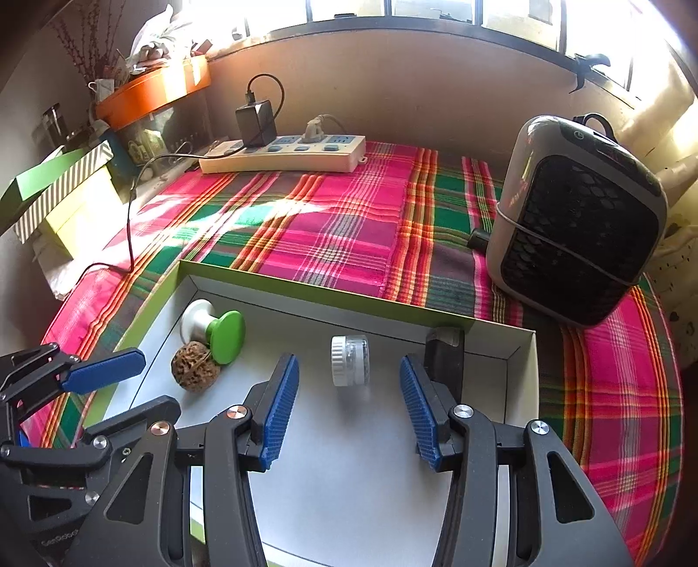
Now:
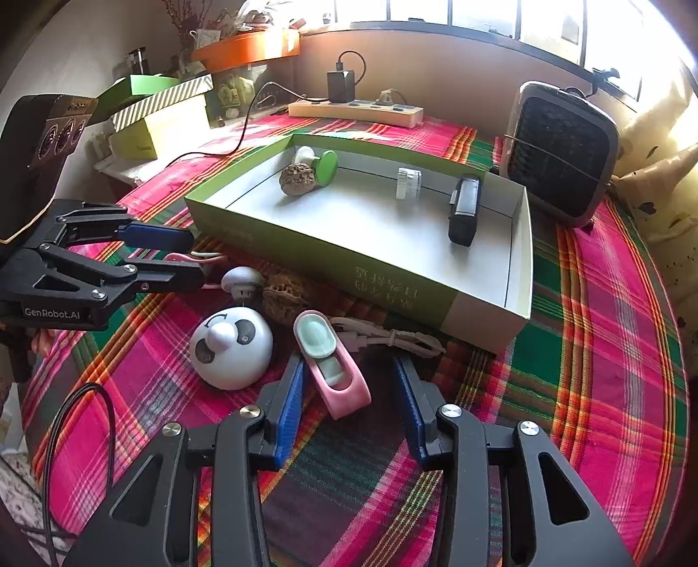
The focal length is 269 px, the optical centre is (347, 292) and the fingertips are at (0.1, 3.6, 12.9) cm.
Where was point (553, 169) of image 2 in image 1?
[569, 270]
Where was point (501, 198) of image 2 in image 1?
[494, 344]
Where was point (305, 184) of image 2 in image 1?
[203, 382]
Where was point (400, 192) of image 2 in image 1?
[339, 382]
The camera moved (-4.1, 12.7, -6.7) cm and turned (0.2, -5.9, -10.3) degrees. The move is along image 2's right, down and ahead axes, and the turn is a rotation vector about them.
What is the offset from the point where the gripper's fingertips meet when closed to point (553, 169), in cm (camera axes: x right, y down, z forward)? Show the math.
Same point in image 1: (569, 270)
Lens distortion: too large to triangulate
Estimated depth ≈ 17.6 cm
Right of the camera ≈ 19.3 cm
Down from the camera ≈ -11.6 cm
Offset = (right, down, depth) − fingertips = (19.3, -11.6, 17.6) − (0.1, 3.6, 12.9) = (19.2, -15.2, 4.7) cm
Between the fingers? no
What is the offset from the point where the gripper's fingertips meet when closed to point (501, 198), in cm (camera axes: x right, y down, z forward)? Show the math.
Same point in image 1: (494, 344)
Lens distortion: too large to triangulate
Estimated depth ≈ 19.4 cm
Right of the camera ≈ 13.3 cm
Down from the camera ≈ -8.1 cm
Offset = (right, down, depth) − fingertips = (13.3, -8.1, 19.4) − (0.1, 3.6, 12.9) = (13.2, -11.7, 6.5) cm
Between the fingers? no
